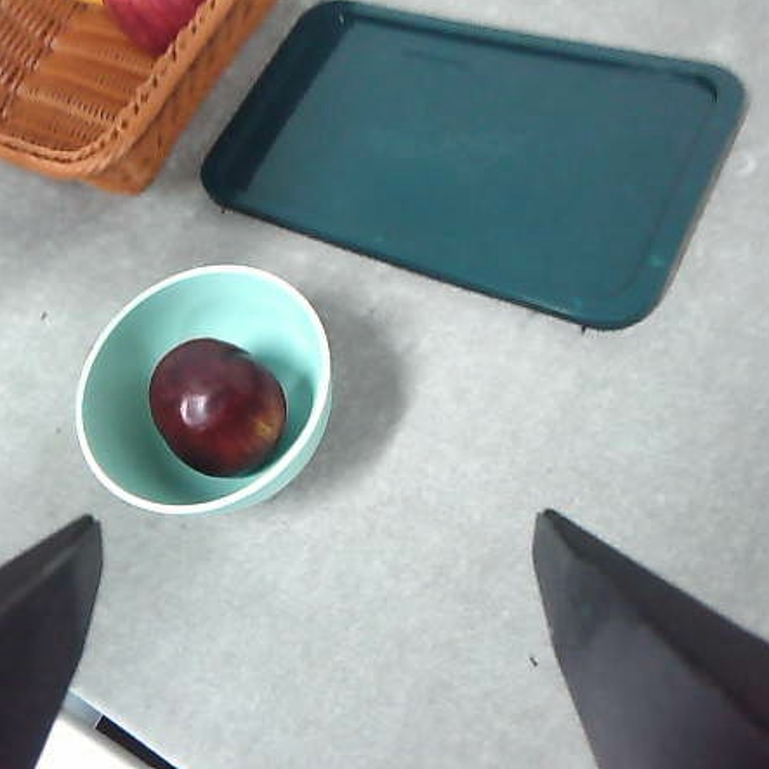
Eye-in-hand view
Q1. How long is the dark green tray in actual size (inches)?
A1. 10.6 inches

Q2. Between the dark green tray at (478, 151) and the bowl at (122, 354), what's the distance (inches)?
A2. 8.6 inches

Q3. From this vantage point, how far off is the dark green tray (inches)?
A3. 16.8 inches

